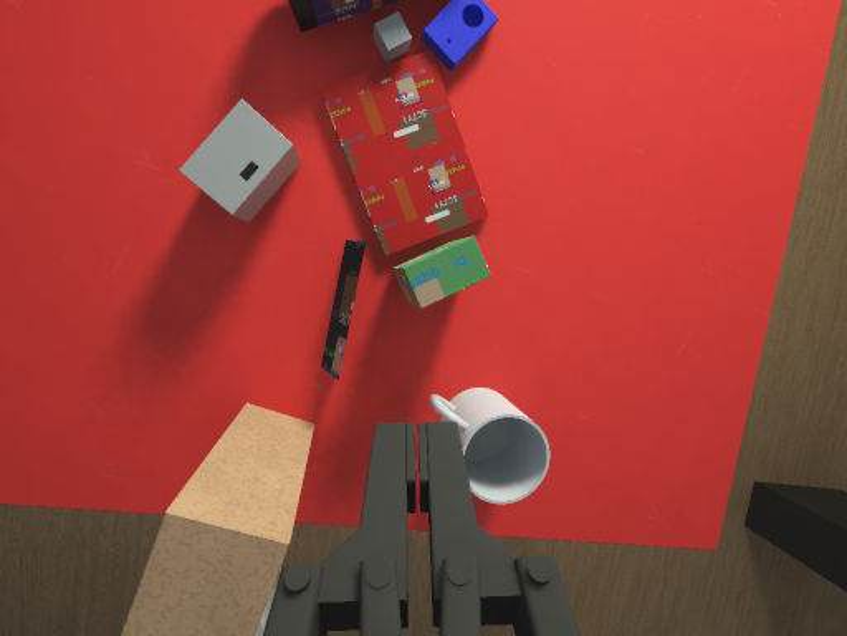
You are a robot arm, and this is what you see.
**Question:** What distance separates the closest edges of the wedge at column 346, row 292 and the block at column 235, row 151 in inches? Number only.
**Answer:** 3

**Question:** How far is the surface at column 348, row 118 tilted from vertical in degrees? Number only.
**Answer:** 90

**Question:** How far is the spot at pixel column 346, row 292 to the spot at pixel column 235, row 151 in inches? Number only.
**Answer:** 6

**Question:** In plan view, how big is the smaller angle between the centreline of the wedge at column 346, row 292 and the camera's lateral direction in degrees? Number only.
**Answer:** 78

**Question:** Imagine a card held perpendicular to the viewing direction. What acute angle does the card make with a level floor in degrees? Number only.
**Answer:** 11

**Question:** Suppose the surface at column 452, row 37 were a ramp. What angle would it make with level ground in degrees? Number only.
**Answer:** 0

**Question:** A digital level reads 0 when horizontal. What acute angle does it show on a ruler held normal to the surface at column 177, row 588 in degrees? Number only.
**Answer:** 90

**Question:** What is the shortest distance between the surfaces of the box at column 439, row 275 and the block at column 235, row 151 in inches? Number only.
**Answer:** 5

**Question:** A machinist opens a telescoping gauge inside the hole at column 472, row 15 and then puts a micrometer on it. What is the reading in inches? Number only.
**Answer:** 1

